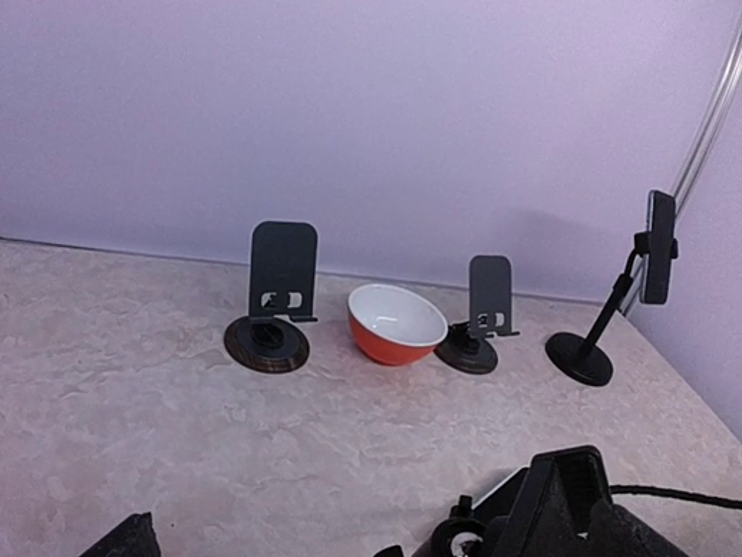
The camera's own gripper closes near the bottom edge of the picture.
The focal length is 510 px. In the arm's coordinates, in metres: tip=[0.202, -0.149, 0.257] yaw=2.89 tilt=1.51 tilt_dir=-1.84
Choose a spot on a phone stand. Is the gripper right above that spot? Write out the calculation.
Phone stand: pixel (267, 343)
Where the gripper would land: below the image
Gap right in the image ≈ -0.036 m
Gap up in the image ≈ 0.376 m
Image right, in the arm's axes = (cos(yaw), sin(yaw)) = (cos(2.89), sin(2.89)) = (-0.969, 0.249)
Image up, in the arm's axes = (-sin(yaw), cos(yaw)) = (-0.249, -0.969)
Move = gap right · image right + gap up · image up = -0.036 · (-0.969, 0.249) + 0.376 · (-0.249, -0.969) = (-0.059, -0.373) m
New position = tip + move = (0.202, -0.149) + (-0.059, -0.373) = (0.143, -0.522) m
Distance to move = √((-0.059)² + (-0.373)²) = 0.378 m
Lined up (within 0.02 m)? 0.378 ≥ 0.02, so no
